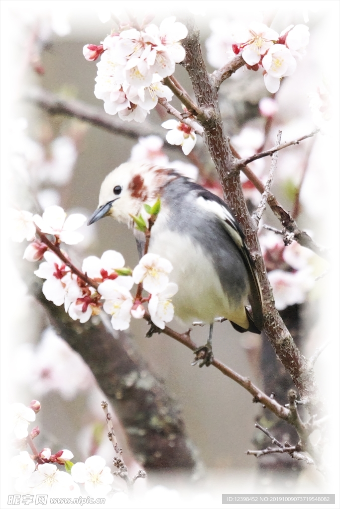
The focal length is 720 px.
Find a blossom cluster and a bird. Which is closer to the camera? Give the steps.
Blossom cluster: pixel (93, 273), depth: about 42.9 cm
Bird: pixel (190, 245), depth: about 49.8 cm
Compare the depths: 42.9 < 49.8
Closer: blossom cluster
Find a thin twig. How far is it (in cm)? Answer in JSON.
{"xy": [185, 342], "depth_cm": 45.5}
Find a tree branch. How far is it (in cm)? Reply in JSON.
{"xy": [243, 215], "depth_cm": 49.5}
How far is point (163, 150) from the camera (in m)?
0.631
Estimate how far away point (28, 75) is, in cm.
60.4
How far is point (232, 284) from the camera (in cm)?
52.0
